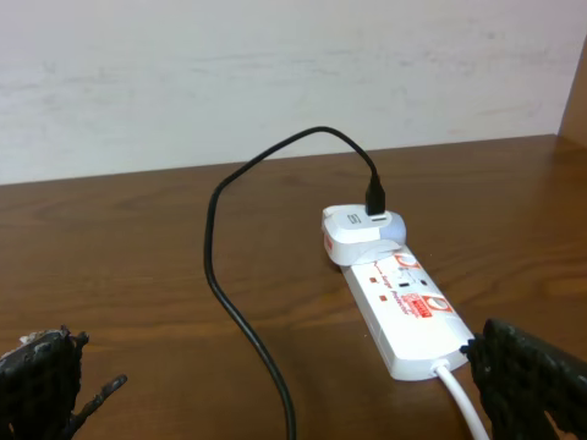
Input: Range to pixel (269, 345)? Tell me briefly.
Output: Approximately 0.307 m.
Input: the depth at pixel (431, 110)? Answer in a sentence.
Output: Pixel (431, 110) sits about 0.637 m away.
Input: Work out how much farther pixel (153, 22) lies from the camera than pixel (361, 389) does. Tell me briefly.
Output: Something like 0.227 m.
